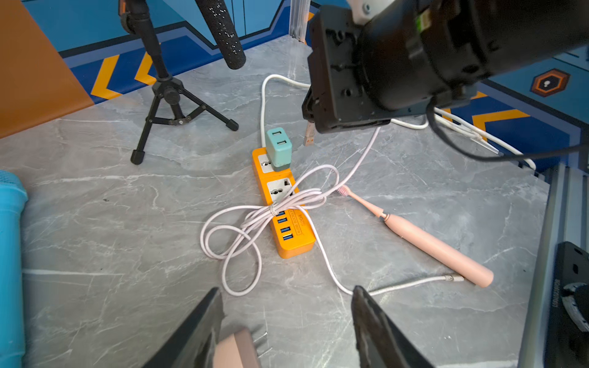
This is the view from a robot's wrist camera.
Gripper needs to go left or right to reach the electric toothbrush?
Looks like right.
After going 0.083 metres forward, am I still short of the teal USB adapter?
yes
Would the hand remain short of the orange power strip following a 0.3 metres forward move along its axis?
no
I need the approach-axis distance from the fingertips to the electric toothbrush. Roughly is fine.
The electric toothbrush: 0.16 metres.
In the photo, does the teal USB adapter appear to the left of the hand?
yes
